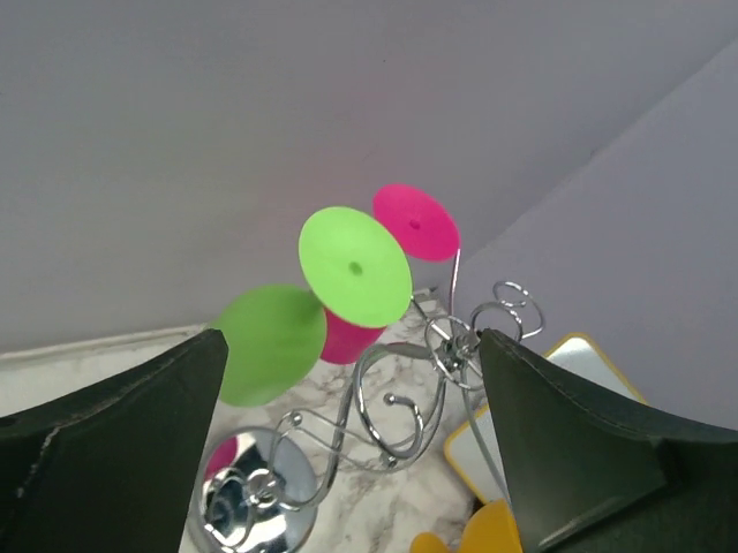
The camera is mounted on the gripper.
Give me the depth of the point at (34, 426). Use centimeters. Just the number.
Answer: 7.1
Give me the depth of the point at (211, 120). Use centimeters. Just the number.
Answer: 29.7
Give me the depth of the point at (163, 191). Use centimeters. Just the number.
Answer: 33.7
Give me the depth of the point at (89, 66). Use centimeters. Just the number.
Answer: 23.3
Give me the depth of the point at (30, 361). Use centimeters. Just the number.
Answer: 43.4
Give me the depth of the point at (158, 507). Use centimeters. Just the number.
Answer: 10.0
